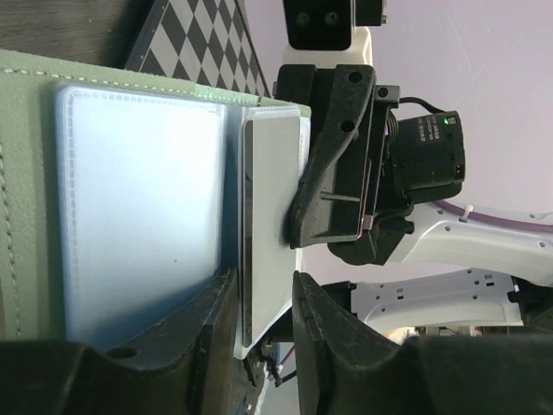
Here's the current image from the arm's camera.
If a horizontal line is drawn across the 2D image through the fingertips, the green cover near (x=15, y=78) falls above it.
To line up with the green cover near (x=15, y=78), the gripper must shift left.
